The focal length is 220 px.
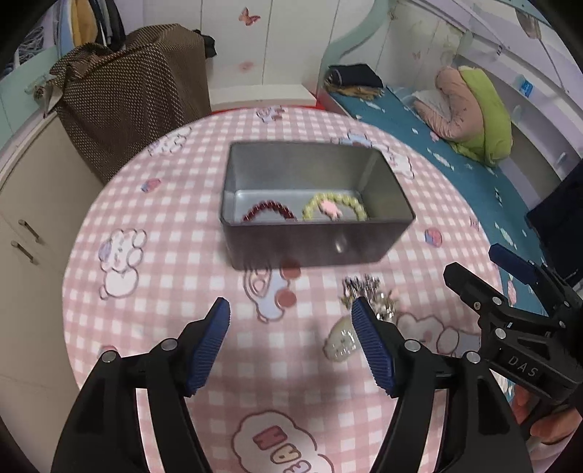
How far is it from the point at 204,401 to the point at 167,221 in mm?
178

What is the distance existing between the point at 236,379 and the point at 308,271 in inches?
4.37

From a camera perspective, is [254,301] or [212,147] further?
[212,147]

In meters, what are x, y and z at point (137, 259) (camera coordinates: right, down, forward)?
(-0.154, 0.015, 0.185)

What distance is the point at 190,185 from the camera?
0.792 feet

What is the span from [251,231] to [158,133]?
72.4 cm

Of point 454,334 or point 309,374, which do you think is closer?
point 309,374

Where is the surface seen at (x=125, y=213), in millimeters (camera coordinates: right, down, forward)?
(-198, -36, 211)

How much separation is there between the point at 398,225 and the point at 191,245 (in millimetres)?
182

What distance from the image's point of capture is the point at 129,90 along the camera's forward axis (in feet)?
1.455

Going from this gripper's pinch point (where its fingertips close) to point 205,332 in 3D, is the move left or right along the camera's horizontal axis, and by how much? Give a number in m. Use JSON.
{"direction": "left", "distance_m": 0.035}

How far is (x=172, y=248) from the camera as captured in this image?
0.644ft

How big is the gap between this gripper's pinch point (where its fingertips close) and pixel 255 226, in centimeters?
5.3

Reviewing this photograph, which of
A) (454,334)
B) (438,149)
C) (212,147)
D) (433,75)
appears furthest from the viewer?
(433,75)

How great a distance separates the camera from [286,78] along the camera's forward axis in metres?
1.217

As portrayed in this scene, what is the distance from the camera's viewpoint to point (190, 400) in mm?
129

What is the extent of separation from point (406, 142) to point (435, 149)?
21.0cm

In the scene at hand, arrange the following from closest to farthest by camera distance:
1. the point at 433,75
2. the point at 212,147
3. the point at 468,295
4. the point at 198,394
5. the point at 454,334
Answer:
the point at 468,295, the point at 198,394, the point at 454,334, the point at 212,147, the point at 433,75

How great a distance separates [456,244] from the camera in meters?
0.239

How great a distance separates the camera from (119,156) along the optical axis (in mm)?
639

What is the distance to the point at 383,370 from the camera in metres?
0.070

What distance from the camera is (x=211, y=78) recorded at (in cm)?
108.0

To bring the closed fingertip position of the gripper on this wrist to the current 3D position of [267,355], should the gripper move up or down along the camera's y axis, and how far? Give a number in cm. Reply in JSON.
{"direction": "down", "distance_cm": 5.1}

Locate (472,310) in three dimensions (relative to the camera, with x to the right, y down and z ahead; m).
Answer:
(0.206, 0.076, 0.191)

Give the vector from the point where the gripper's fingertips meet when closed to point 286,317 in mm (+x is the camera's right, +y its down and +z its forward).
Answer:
(-5, 25, 45)

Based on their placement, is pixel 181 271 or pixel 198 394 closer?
pixel 198 394

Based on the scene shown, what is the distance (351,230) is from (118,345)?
21.9 centimetres
